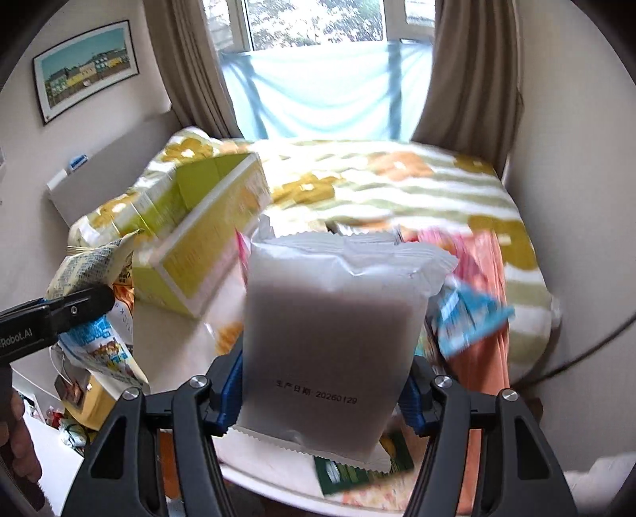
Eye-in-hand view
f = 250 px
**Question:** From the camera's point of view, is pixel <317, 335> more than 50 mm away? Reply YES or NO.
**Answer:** YES

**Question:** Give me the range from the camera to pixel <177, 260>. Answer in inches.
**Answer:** I'd say 10 in.

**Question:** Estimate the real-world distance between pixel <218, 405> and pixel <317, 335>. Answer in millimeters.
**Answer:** About 42 mm, straight-line.

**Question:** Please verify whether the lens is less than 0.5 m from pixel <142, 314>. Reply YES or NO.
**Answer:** YES

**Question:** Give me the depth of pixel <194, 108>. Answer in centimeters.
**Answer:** Somewhere near 112 cm.

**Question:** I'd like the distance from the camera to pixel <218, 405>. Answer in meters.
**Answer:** Around 0.07 m.

